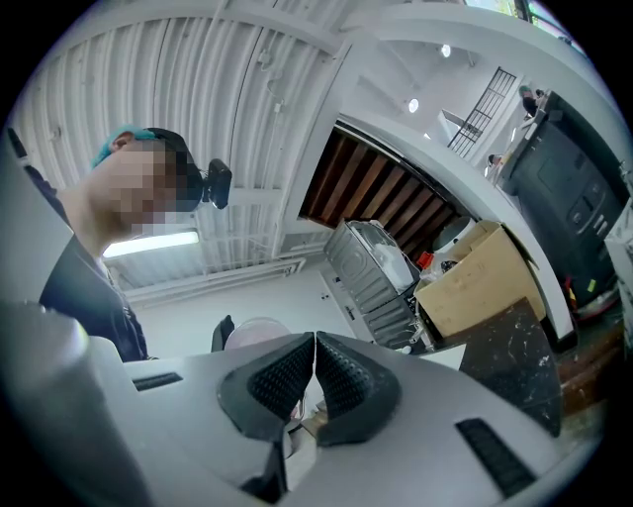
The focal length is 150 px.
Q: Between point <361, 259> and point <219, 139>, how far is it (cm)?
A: 173
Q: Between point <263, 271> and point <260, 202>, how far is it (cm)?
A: 124
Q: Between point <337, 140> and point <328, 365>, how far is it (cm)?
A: 194
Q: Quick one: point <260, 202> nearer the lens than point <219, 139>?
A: Nope
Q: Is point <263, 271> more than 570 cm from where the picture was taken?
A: Nope
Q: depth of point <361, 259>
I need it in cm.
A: 128
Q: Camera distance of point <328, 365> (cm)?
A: 8
